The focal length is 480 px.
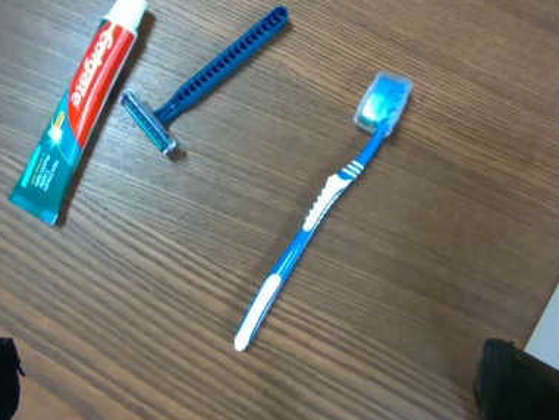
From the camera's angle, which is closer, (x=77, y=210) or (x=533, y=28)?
(x=77, y=210)

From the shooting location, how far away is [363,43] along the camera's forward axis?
0.969ft

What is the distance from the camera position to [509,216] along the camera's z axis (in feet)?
0.971

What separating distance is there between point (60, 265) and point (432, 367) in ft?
0.753

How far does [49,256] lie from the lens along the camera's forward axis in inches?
11.00

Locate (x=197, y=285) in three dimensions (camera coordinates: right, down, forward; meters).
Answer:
(-0.049, 0.045, 0.284)

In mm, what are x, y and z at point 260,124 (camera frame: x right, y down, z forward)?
(-12, -52, 290)

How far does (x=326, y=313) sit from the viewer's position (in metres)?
0.287

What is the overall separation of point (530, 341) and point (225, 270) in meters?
0.185

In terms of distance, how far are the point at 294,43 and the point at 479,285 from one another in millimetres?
184

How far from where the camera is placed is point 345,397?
286 mm

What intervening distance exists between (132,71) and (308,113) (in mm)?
112

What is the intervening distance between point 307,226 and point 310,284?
0.115ft

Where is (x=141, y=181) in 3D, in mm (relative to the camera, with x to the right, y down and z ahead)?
(-84, -17, 284)

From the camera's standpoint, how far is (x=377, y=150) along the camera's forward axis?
0.293 m

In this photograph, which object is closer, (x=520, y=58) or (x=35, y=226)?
(x=35, y=226)

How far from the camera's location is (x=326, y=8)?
0.968 feet

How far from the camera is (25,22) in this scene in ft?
0.932

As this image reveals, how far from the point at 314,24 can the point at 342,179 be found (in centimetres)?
10.0

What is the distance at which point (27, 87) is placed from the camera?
282mm

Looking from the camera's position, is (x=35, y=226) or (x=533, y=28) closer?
(x=35, y=226)
